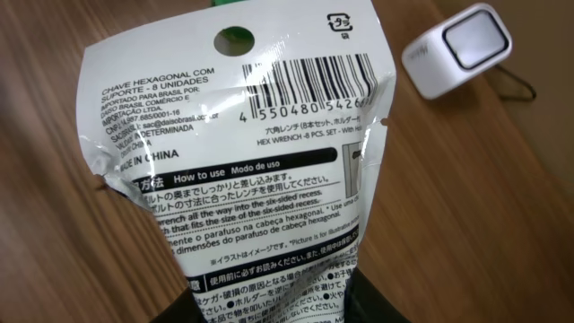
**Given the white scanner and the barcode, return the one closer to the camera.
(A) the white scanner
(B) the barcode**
B

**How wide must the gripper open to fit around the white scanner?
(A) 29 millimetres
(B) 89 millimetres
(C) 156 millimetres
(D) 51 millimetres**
B

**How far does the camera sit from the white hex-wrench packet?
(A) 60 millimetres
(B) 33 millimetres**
A

